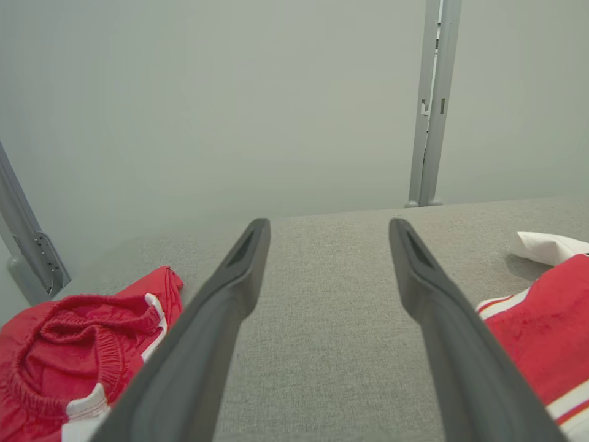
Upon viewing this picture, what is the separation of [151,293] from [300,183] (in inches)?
19.59

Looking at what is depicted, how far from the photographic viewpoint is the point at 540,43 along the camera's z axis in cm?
60.1

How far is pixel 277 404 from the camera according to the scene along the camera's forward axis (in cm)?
22.0

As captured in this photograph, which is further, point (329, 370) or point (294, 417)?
point (329, 370)

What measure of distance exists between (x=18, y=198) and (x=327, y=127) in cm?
75.7

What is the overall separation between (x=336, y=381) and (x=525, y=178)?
2.676 feet

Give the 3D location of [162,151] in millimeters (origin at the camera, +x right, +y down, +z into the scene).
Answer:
(-304, -161, 708)

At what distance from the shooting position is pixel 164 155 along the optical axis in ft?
2.33

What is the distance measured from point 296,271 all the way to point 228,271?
26.9 centimetres

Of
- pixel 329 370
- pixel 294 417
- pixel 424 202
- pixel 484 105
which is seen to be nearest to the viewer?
pixel 294 417

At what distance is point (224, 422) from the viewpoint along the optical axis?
0.21 m

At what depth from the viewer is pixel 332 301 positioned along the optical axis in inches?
11.73

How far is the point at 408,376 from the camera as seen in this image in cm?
22.5

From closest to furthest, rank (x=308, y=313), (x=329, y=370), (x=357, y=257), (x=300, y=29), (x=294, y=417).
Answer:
(x=294, y=417)
(x=329, y=370)
(x=308, y=313)
(x=357, y=257)
(x=300, y=29)

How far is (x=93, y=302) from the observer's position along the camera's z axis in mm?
279

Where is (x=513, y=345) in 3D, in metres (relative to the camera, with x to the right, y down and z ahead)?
(0.148, 0.085, 0.192)

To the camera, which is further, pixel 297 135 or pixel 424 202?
pixel 424 202

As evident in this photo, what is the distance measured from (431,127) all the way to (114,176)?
2.519ft

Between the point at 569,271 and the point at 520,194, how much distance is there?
67.3cm

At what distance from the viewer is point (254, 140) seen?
0.70 metres

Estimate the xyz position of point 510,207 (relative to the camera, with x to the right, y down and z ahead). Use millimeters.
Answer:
(345, -21, 451)

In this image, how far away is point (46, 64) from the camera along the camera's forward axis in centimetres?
61.5

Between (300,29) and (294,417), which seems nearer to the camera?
(294,417)
